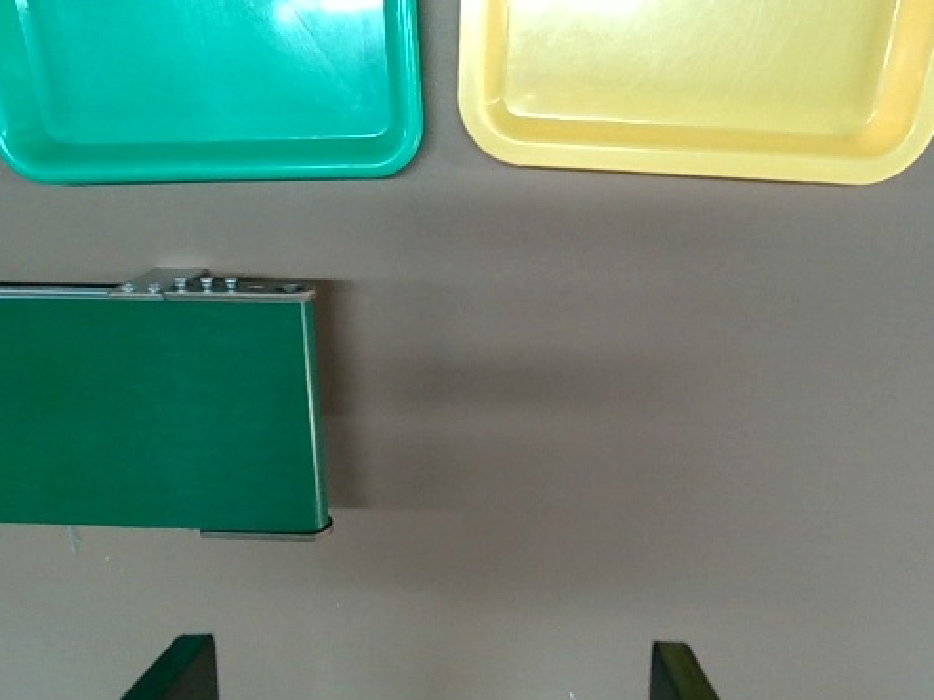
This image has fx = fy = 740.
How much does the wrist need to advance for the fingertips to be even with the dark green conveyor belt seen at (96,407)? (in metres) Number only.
0.278

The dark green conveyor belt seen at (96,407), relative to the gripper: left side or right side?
left

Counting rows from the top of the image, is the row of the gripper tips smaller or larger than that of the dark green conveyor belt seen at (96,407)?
larger

